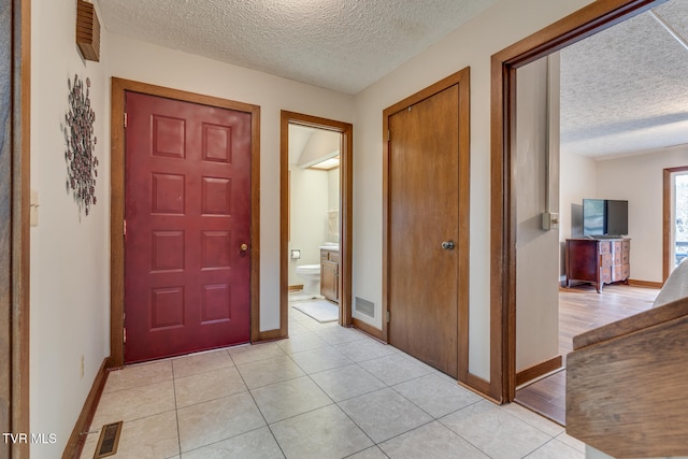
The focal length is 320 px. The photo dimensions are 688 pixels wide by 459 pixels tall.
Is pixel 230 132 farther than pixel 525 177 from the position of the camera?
Yes

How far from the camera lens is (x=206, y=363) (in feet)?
8.35

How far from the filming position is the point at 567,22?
1668 millimetres

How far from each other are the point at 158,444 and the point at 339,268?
8.36 feet

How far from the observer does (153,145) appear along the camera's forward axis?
2588 mm

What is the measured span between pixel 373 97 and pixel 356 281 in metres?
1.90

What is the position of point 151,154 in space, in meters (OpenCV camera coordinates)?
(-1.54, -0.60, 2.58)

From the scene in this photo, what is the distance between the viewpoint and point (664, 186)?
5.70 metres

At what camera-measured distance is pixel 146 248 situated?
2.57 m

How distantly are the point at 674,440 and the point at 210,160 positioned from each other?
299 cm

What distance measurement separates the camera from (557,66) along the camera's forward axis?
240 centimetres

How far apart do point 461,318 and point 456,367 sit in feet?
1.17

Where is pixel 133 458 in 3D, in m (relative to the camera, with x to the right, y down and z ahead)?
(-0.98, 1.07, 1.51)

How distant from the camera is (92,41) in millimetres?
1766

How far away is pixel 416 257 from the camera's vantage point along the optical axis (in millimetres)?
2701

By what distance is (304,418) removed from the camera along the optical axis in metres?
1.82

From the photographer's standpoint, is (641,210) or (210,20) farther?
(641,210)

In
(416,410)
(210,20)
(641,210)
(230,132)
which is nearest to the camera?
(416,410)

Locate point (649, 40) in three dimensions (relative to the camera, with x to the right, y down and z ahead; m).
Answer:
(2.35, -1.46, 2.49)

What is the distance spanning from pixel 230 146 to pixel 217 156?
146mm

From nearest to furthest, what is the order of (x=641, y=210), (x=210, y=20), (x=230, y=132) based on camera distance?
(x=210, y=20) → (x=230, y=132) → (x=641, y=210)

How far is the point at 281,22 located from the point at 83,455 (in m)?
2.74

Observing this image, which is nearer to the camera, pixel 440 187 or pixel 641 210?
pixel 440 187
